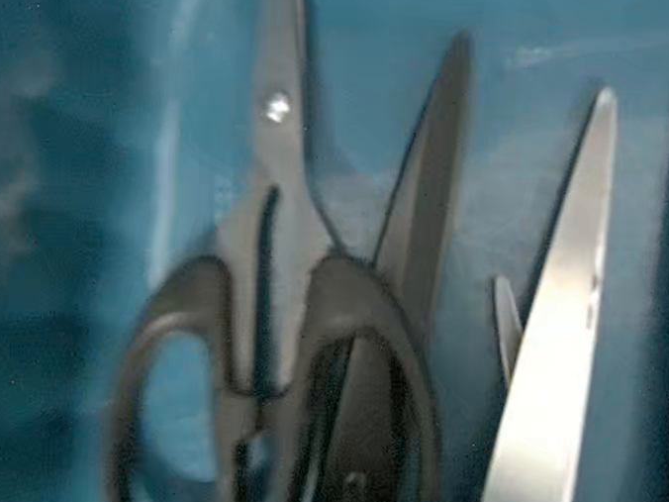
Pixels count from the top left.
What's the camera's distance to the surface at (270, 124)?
Around 4.6 in.
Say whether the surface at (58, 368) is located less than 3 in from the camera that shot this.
No.
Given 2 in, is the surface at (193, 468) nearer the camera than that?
No.
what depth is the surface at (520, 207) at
Around 4.5 in.
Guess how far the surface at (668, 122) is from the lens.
Around 4.4 in.
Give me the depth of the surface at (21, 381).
Around 4.1 in.
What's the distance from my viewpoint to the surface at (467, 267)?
Around 4.6 in.
